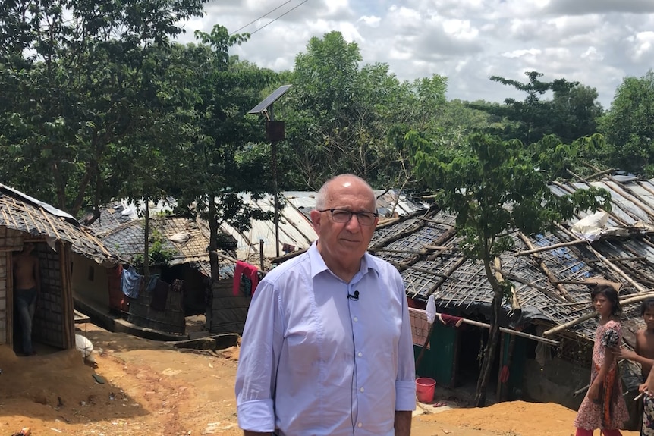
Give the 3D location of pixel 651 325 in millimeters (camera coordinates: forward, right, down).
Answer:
(4762, 2694, 895)

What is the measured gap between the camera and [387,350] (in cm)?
227

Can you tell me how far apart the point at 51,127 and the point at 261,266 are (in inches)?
225

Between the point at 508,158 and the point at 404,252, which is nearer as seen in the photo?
the point at 508,158

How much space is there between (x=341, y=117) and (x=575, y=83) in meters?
13.6

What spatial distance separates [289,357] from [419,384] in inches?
322

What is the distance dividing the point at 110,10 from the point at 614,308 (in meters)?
10.2

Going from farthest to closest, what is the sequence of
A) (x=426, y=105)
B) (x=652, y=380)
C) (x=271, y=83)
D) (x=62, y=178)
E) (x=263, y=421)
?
(x=426, y=105), (x=271, y=83), (x=62, y=178), (x=652, y=380), (x=263, y=421)

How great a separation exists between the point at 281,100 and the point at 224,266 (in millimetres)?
9938

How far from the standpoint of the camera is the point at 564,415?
793cm

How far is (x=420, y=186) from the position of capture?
20344 mm

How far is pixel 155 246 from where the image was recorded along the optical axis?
1587cm

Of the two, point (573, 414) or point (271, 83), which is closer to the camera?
point (573, 414)

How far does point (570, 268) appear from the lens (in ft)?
33.7

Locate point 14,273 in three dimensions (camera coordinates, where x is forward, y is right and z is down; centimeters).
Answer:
(773, -422, 75)

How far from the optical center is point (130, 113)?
11250mm

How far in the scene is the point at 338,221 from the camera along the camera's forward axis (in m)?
2.28

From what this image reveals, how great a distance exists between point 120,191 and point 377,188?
1106 cm

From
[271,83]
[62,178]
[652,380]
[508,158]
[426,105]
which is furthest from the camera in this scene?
[426,105]

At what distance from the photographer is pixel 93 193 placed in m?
12.8

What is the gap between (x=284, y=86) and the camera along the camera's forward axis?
1298cm

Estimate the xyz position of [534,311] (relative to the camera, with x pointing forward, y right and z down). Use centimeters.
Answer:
(868, 314, 141)

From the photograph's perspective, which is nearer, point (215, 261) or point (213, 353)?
point (213, 353)
